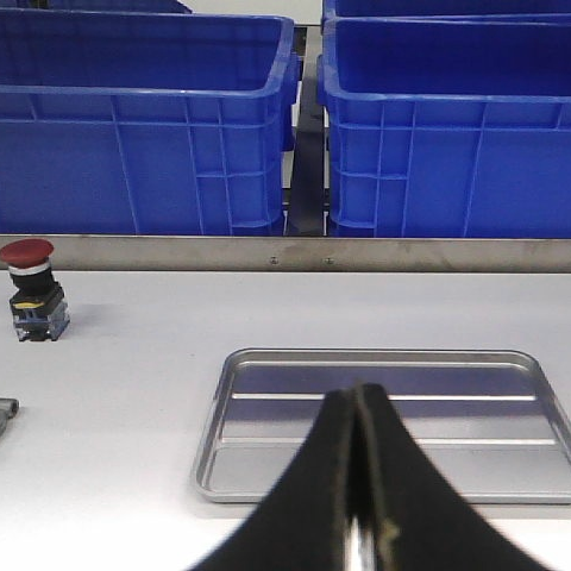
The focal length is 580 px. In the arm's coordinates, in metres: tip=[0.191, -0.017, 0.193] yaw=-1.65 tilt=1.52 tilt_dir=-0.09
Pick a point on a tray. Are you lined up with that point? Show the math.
Tray: pixel (479, 459)
Going straight down, the gripper lands: below the image
Gap right in the image ≈ 0.084 m
Gap up in the image ≈ 0.194 m
Image right, in the arm's axes = (cos(yaw), sin(yaw)) = (cos(-1.65), sin(-1.65)) = (-0.079, -0.997)
Image up, in the arm's axes = (-sin(yaw), cos(yaw)) = (0.997, -0.079)
Move = gap right × image right + gap up × image up = 0.084 × (-0.079, -0.997) + 0.194 × (0.997, -0.079) = (0.187, -0.099) m
New position = tip + move = (0.191, -0.017) + (0.187, -0.099) = (0.378, -0.116) m
Length of the move = √(0.187² + (-0.099)²) = 0.212 m
Lined up (within 0.02 m)? 0.212 ≥ 0.02, so no
